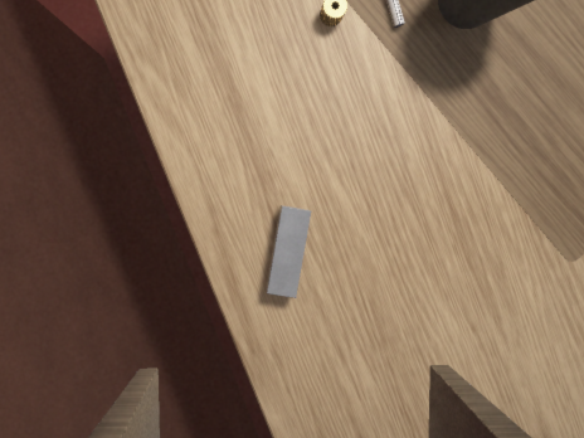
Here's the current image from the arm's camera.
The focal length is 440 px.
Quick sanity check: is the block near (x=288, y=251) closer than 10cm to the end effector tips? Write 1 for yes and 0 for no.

0

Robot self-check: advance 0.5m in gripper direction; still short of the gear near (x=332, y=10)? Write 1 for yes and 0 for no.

0

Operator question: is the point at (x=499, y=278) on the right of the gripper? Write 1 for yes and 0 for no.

1

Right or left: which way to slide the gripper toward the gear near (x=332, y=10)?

right

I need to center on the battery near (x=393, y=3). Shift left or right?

right

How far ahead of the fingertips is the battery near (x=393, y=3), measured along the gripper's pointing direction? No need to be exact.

roughly 0.31m

